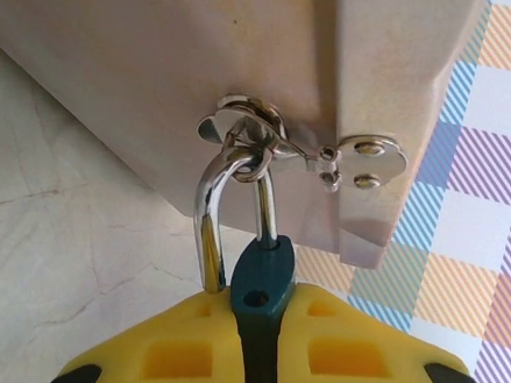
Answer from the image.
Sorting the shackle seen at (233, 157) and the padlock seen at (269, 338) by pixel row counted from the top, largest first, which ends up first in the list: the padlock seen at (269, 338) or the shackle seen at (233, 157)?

the padlock

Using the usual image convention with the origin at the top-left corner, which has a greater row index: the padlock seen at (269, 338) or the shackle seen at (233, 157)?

the padlock

